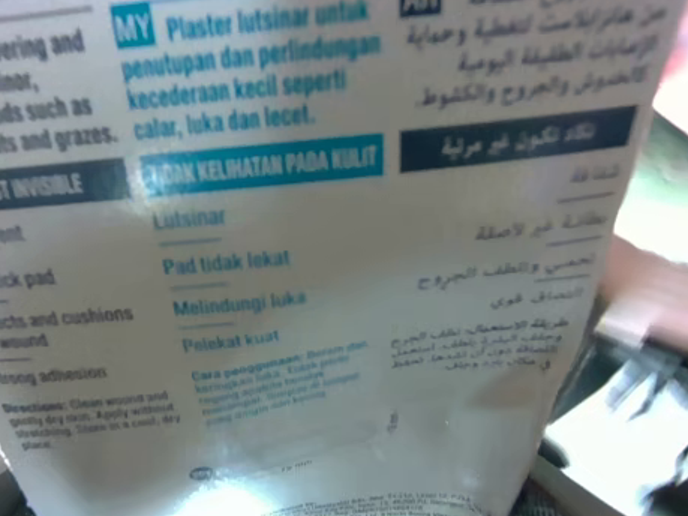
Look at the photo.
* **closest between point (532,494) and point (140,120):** point (140,120)
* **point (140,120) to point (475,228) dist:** 3.5 centimeters
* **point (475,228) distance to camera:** 5.2 centimeters
